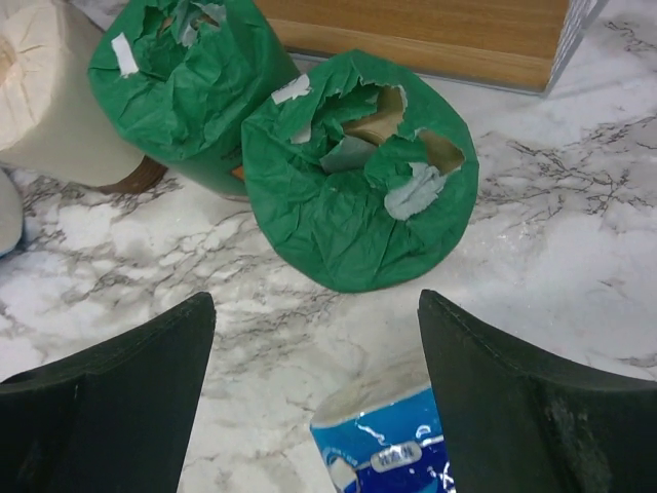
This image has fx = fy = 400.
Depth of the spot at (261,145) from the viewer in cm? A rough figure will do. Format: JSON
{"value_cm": 19}
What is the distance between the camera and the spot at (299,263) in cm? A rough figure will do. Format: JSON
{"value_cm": 19}
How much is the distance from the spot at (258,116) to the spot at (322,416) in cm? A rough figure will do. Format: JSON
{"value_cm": 16}
